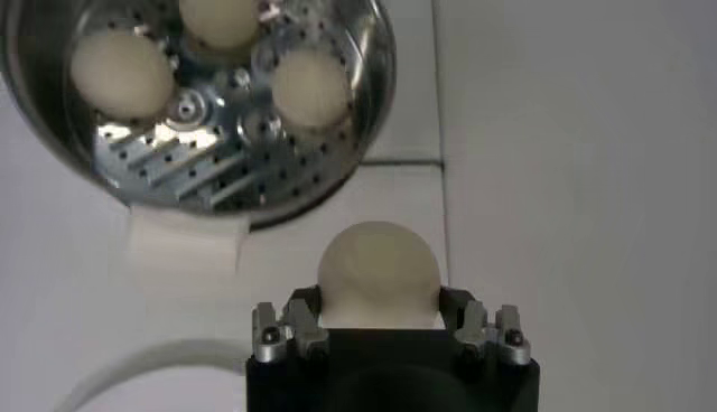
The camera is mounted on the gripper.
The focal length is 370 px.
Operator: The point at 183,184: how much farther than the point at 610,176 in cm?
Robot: 4.9 cm behind.
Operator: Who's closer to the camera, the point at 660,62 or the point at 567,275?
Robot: The point at 660,62, by the look of it.
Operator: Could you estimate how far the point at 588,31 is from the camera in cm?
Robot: I'd estimate 32.0 cm.
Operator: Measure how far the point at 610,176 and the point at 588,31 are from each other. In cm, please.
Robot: Around 13.4 cm.
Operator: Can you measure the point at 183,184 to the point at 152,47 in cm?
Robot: Around 12.2 cm, point to point.
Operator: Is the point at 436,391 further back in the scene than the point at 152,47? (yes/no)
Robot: No
